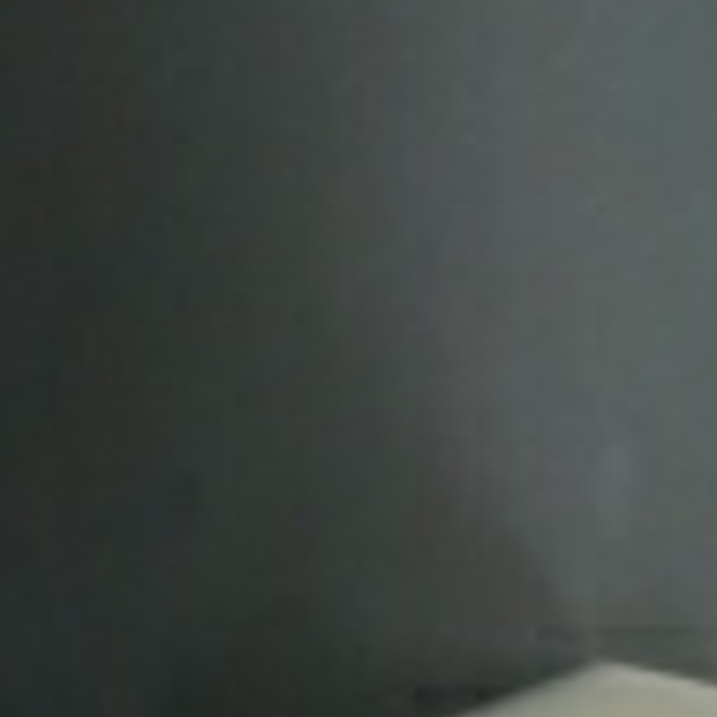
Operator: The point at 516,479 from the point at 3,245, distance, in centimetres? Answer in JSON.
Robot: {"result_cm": 11.9}
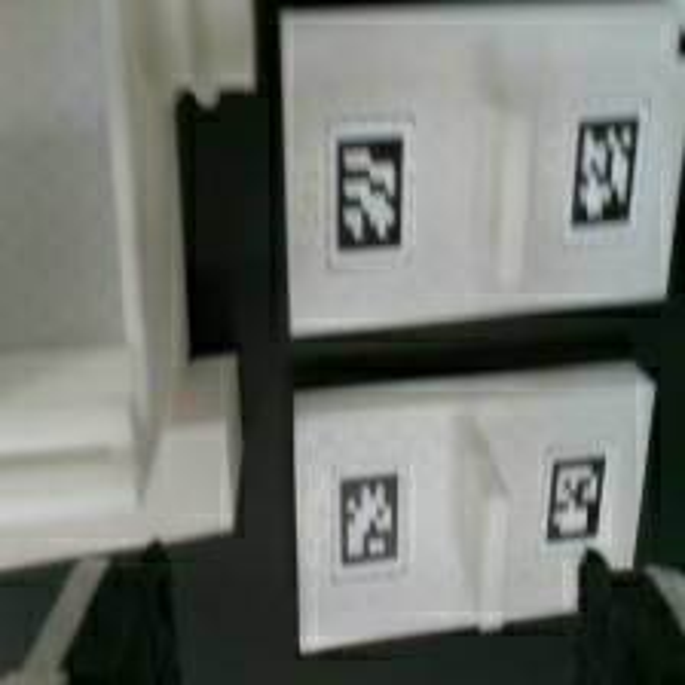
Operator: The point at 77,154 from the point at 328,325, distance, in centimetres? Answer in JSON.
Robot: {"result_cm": 8.0}
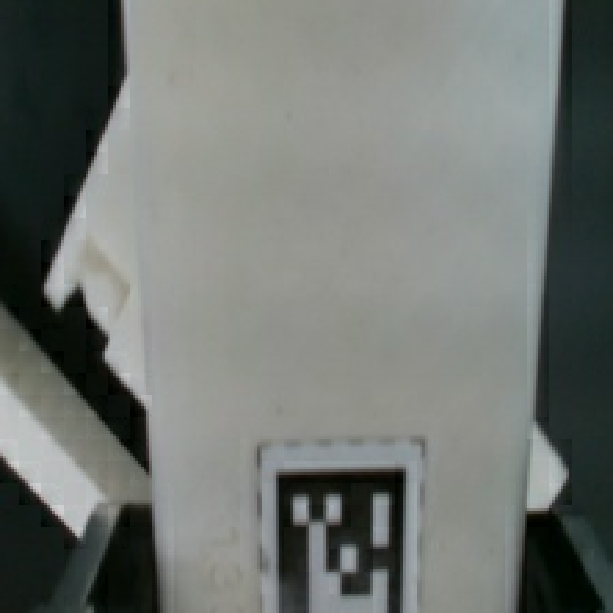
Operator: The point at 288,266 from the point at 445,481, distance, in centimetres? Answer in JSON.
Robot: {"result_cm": 3.1}
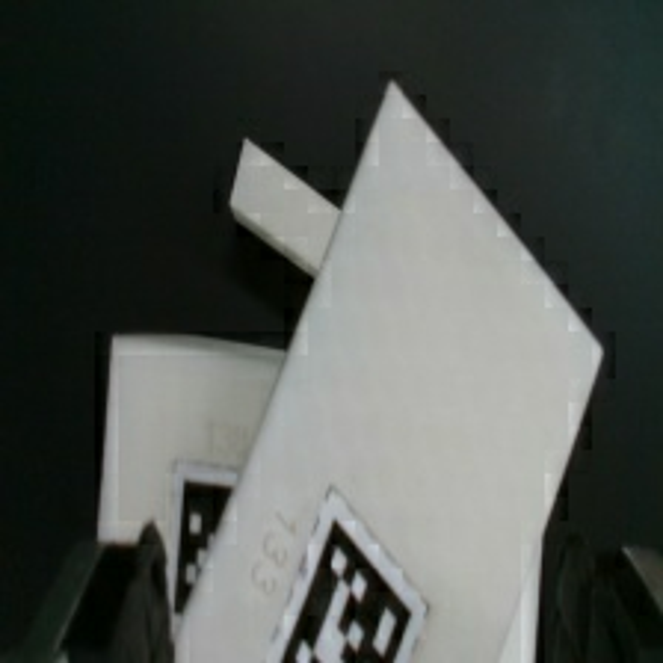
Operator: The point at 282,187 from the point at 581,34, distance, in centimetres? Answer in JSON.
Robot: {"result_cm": 19.0}
